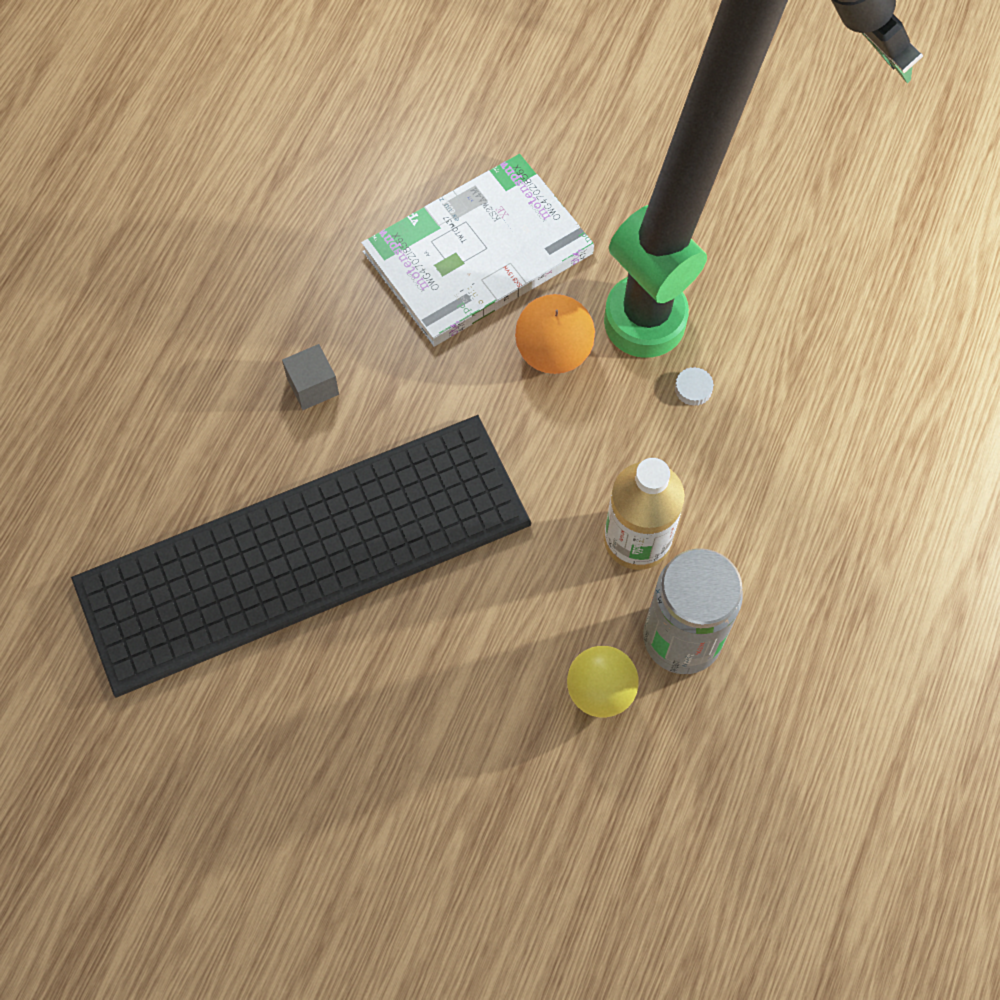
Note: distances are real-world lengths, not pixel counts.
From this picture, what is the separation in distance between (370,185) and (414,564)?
455mm

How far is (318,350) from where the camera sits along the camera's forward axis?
5.140 feet

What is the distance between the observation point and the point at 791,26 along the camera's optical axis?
5.857 feet

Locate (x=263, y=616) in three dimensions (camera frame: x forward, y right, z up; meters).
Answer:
(1.480, -0.227, -0.112)

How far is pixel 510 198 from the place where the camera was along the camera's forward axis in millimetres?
1668

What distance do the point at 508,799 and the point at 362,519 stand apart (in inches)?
12.18

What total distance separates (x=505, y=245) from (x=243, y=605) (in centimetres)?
47.8

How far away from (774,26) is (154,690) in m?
0.82

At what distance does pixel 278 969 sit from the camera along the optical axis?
1.37 m

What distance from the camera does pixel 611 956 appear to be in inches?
54.15

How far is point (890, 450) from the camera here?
1.57m

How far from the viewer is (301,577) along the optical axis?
4.909 feet

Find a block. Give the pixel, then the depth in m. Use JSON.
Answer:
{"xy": [310, 376], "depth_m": 1.555}

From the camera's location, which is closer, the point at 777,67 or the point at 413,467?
the point at 413,467

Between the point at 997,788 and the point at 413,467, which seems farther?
the point at 413,467

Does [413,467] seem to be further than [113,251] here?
No

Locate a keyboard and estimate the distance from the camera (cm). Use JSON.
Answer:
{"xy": [297, 554], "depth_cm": 150.6}

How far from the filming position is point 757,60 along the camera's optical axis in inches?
49.45

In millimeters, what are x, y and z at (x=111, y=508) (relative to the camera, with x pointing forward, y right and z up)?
(1542, -389, -9)
